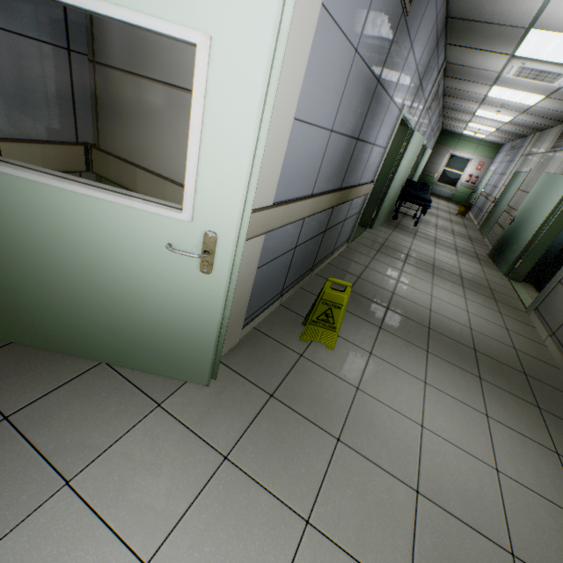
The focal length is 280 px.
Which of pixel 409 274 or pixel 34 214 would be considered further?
pixel 409 274

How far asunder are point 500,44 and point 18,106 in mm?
5774

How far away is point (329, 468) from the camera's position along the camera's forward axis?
1.61 meters

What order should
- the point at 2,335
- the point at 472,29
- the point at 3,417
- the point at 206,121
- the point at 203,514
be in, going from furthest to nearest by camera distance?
the point at 472,29 > the point at 2,335 > the point at 3,417 > the point at 203,514 > the point at 206,121

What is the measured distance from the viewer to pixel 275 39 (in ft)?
3.14

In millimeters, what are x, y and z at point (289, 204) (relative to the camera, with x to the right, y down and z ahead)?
(57, -523, 1911)

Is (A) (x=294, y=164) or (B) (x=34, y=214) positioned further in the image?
(A) (x=294, y=164)

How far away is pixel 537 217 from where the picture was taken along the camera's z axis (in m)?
5.52

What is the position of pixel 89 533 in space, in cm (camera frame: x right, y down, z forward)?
(-78, 102, 114)

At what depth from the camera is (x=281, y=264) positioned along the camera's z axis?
2465 millimetres

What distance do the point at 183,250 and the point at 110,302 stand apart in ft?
1.84

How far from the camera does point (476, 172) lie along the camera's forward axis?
15188 millimetres

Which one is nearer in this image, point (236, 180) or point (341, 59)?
point (236, 180)

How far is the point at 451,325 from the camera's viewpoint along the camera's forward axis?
11.3ft

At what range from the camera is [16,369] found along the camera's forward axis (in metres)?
1.63

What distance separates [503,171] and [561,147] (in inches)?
208

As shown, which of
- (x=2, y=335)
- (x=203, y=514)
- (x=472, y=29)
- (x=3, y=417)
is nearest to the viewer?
(x=203, y=514)

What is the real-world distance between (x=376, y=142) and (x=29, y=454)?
13.6 feet

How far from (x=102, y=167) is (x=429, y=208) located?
735 centimetres

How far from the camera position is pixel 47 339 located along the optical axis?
5.61ft

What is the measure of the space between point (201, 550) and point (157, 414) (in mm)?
677

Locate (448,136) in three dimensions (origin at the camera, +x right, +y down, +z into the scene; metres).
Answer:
(9.02, -7.83, 15.23)

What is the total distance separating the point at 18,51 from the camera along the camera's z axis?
1420 mm
